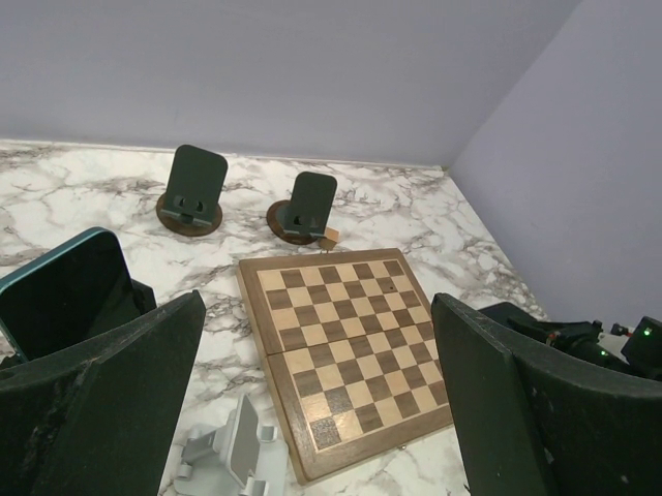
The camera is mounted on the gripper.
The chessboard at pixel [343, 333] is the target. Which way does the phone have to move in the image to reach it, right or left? Right
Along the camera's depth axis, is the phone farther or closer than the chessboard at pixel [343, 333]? Closer
